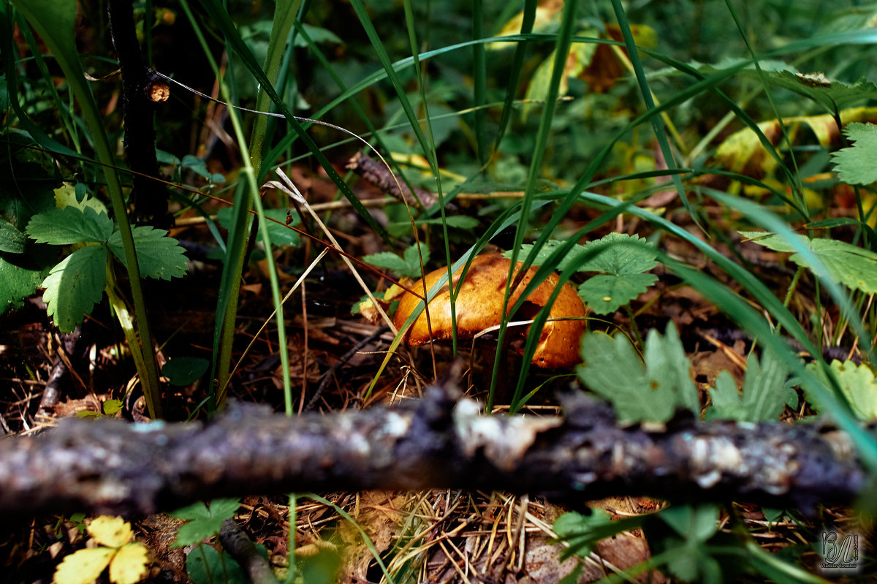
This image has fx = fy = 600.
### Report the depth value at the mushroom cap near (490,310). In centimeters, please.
26.7

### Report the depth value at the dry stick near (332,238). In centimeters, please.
27.7

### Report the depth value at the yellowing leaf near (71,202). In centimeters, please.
29.3

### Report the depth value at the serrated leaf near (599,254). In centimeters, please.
25.8

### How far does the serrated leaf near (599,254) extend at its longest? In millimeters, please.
66

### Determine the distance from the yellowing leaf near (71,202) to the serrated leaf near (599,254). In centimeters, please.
25.3

